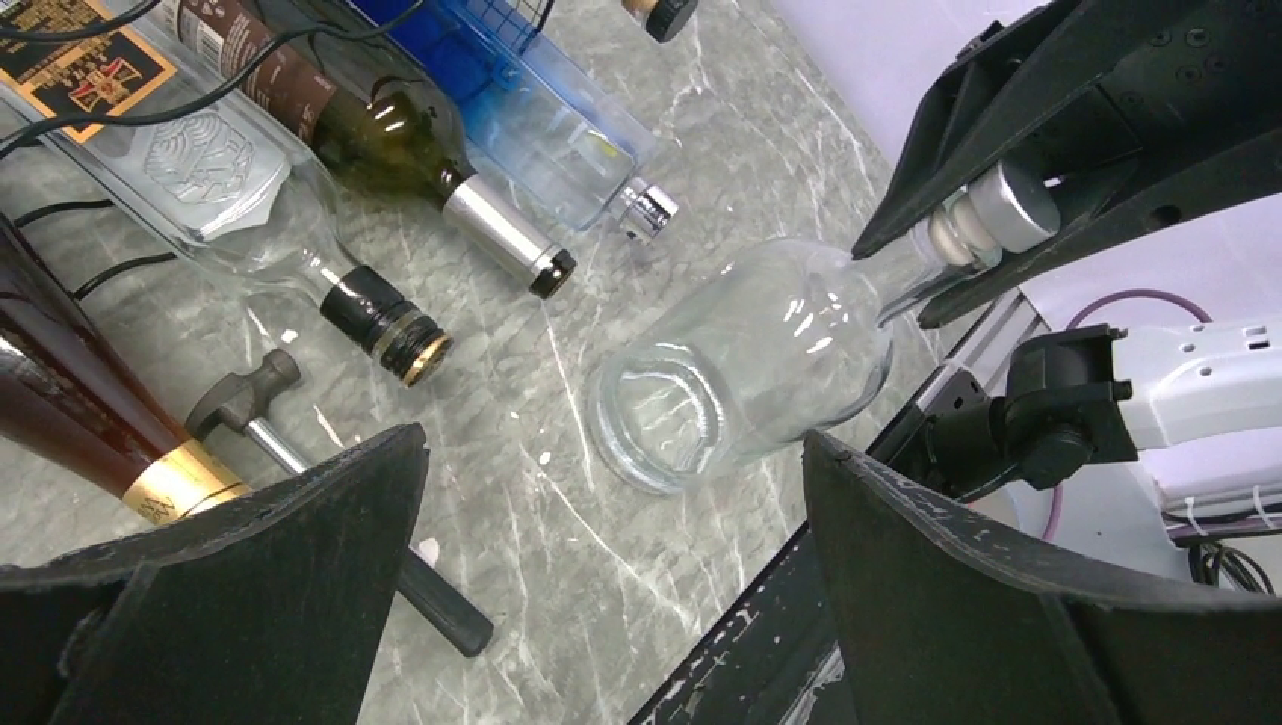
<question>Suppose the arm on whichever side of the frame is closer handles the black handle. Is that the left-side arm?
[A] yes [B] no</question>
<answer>[A] yes</answer>
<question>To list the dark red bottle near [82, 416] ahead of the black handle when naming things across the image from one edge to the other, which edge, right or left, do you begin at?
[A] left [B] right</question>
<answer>[A] left</answer>
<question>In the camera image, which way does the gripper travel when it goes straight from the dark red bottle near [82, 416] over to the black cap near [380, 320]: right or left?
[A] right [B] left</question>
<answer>[A] right</answer>
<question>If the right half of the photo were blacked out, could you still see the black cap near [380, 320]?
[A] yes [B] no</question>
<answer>[A] yes</answer>
